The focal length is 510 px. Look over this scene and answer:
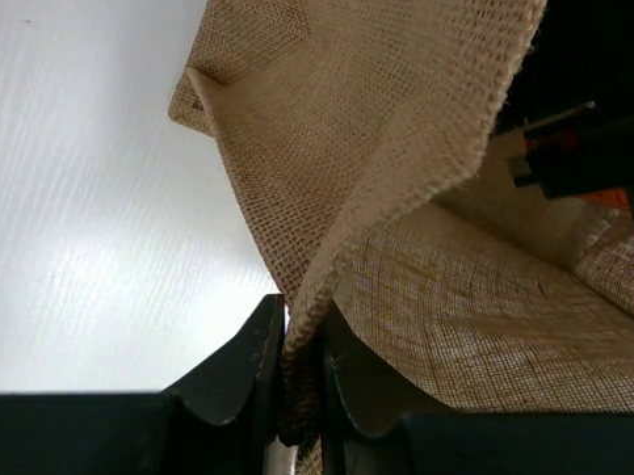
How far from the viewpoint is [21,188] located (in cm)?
27.9

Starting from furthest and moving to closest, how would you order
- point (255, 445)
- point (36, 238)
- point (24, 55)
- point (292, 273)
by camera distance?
point (36, 238), point (24, 55), point (292, 273), point (255, 445)

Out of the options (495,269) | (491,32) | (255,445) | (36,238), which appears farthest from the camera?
(495,269)

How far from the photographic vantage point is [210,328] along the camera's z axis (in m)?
0.342

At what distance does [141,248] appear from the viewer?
311mm

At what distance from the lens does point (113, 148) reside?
11.37 inches

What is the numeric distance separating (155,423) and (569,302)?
0.348 metres

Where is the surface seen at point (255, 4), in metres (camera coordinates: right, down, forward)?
(-0.031, -0.115, 0.251)

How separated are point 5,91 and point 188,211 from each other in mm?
117

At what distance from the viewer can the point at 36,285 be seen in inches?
11.73

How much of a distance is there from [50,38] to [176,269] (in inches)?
5.82

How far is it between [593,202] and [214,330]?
277 mm

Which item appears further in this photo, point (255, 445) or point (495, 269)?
point (495, 269)

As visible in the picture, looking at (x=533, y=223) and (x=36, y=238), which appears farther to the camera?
(x=533, y=223)

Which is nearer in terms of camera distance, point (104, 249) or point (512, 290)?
point (104, 249)

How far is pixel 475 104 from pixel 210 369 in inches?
2.95

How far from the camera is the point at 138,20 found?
27.3 centimetres

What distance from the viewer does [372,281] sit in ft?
1.013

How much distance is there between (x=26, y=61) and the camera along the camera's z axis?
262mm

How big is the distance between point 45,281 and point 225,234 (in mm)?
111

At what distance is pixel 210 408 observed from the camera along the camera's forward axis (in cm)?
7.1

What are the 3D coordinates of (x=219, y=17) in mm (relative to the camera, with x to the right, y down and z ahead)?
(-50, -114, 262)

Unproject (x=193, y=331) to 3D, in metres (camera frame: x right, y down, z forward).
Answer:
(-0.083, 0.063, 0.339)
